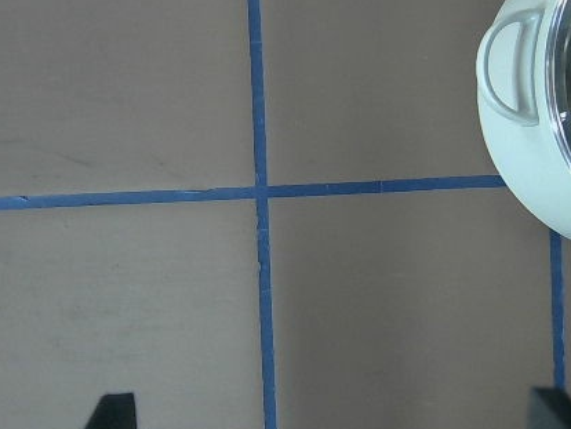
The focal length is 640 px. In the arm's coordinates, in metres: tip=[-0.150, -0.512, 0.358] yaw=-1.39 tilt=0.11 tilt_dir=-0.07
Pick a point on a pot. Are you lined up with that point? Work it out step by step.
Pot: pixel (522, 160)
Going straight down, the gripper lands at: (281, 247)
Gap right in the picture ≈ 0.163 m
Gap up in the picture ≈ 0.067 m
Picture right, in the arm's axes = (cos(yaw), sin(yaw)) = (cos(-1.39), sin(-1.39)) = (0.180, -0.984)
Picture up, in the arm's axes = (-sin(yaw), cos(yaw)) = (0.984, 0.180)
Move = gap right × picture right + gap up × picture up = 0.163 × (0.180, -0.984) + 0.067 × (0.984, 0.180) = (0.095, -0.148) m
Target = tip + move = (-0.150, -0.512) + (0.095, -0.148) = (-0.055, -0.660) m
Distance to move = √(0.095² + (-0.148)²) = 0.176 m
Lined up (within 0.02 m)? 0.176 ≥ 0.02, so no
